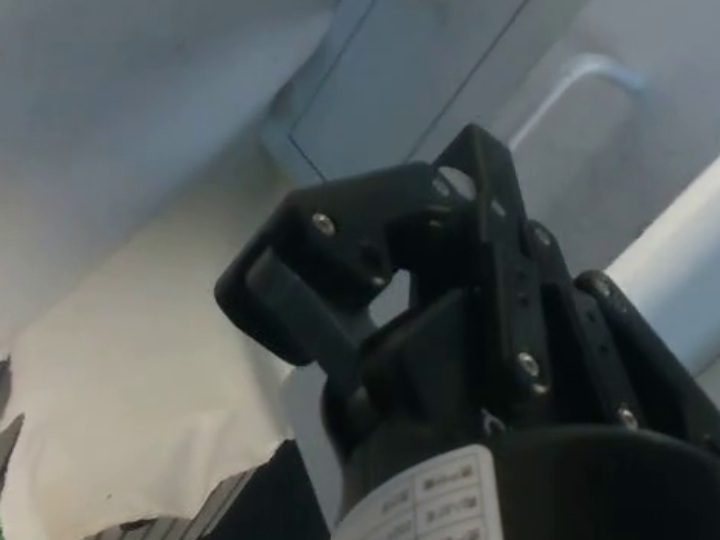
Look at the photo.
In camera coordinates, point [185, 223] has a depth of 24 inches.
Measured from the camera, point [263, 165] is 25 inches away.
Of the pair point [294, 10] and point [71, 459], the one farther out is point [71, 459].
